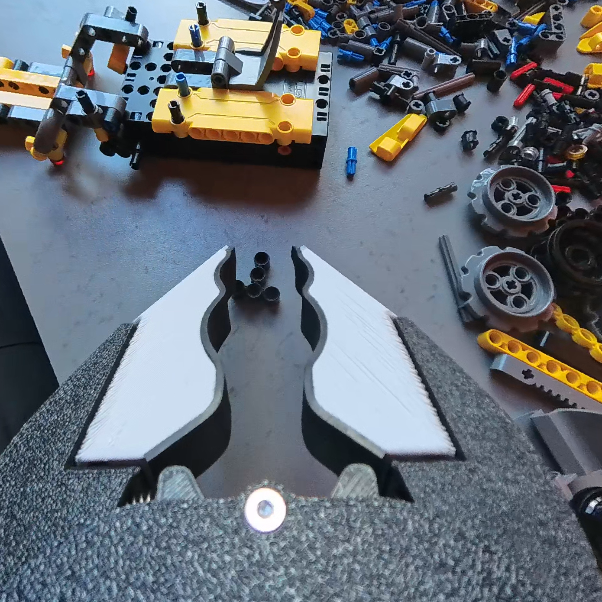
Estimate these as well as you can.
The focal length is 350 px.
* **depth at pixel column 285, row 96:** 16 cm
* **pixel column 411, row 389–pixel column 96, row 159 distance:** 20 cm
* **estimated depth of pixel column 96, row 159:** 18 cm
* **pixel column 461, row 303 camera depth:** 16 cm
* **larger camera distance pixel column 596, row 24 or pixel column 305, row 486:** Pixel column 596, row 24
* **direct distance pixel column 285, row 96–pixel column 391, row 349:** 13 cm
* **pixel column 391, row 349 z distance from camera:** 9 cm
